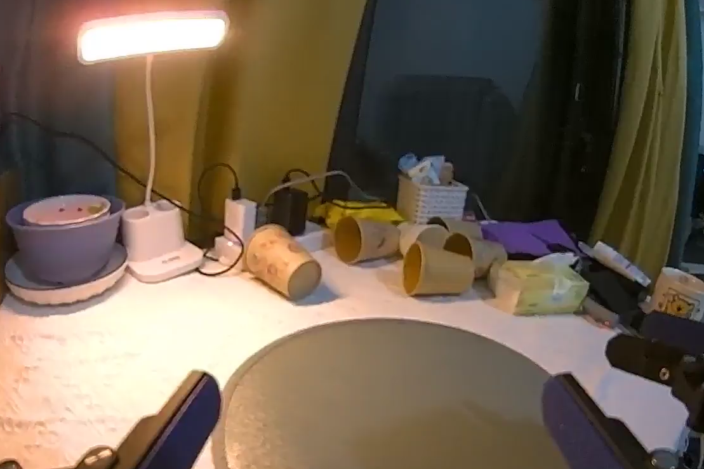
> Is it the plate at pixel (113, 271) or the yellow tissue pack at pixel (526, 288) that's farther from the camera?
the yellow tissue pack
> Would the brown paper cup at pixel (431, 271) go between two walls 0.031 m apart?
no
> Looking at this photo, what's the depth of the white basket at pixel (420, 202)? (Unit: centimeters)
about 64.4 cm
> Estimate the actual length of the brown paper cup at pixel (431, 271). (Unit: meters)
about 0.096 m
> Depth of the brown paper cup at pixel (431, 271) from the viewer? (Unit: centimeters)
about 48.5 cm
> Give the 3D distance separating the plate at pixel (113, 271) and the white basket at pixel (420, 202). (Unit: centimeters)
about 47.7 cm
